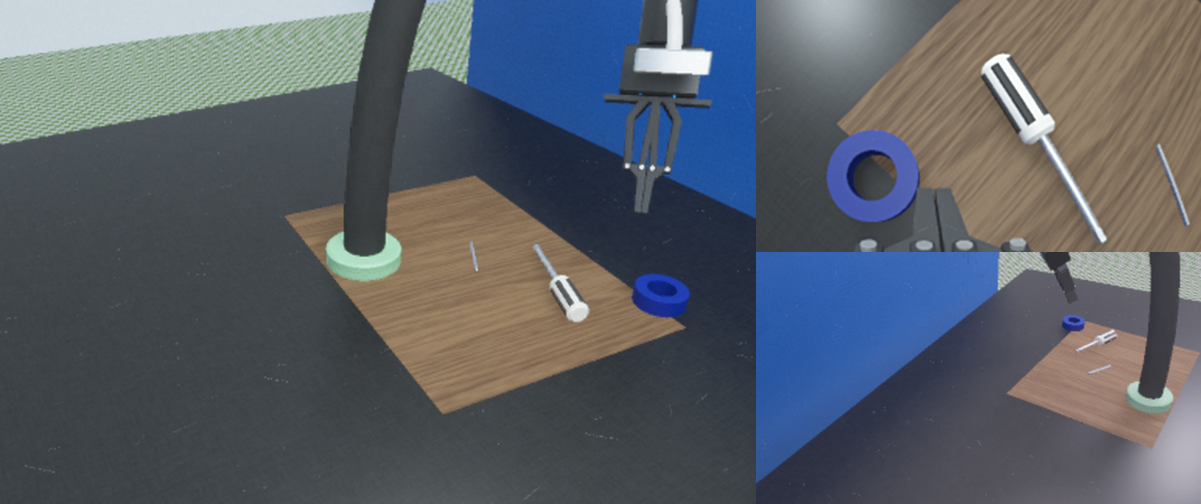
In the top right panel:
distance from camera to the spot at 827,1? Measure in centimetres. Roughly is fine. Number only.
27
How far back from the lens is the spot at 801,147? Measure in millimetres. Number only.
238
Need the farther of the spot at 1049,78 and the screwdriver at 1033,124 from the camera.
spot at 1049,78
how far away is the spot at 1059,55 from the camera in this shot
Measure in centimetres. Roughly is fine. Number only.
27
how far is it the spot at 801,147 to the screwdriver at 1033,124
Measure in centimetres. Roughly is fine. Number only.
16
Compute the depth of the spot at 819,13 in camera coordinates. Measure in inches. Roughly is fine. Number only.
10
